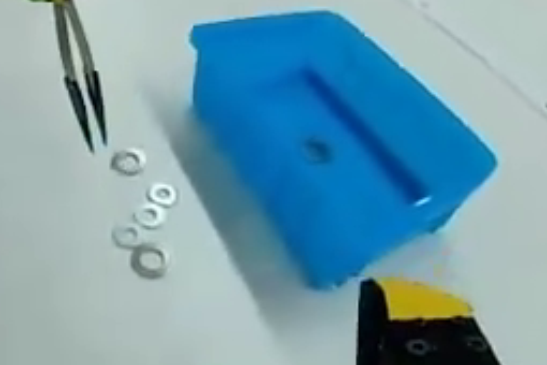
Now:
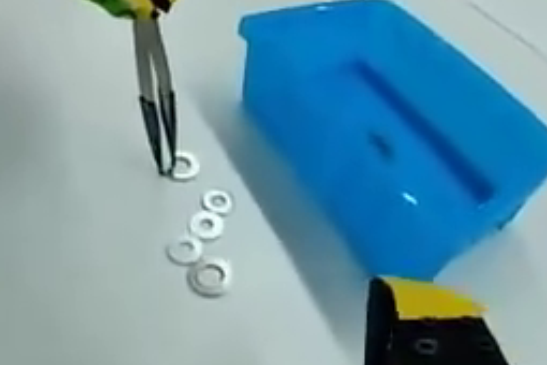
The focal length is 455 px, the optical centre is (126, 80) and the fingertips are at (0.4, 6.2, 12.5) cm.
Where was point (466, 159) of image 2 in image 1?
[403, 166]
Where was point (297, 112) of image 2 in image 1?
[243, 117]
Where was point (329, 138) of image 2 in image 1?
[272, 141]
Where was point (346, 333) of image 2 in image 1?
[277, 317]
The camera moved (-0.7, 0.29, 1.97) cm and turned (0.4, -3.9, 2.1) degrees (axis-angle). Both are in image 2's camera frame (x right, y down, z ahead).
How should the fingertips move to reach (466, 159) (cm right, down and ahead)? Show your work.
Same point in image 1: (403, 166)
Lens distortion: too large to triangulate
Estimated depth ≈ 20.7 cm
Right of the camera ≈ 19.7 cm
Down from the camera ≈ 4.6 cm
Offset = (right, down, depth) - fingertips = (19.7, 4.6, 20.7) - (0.4, 6.2, 12.5) = (19.3, -1.6, 8.2) cm
Between the fingers? no
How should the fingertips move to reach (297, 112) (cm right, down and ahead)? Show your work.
Same point in image 1: (243, 117)
Lens distortion: too large to triangulate
Estimated depth ≈ 21.2 cm
Right of the camera ≈ 8.4 cm
Down from the camera ≈ 1.6 cm
Offset = (right, down, depth) - fingertips = (8.4, 1.6, 21.2) - (0.4, 6.2, 12.5) = (8.0, -4.6, 8.7) cm
Between the fingers? no
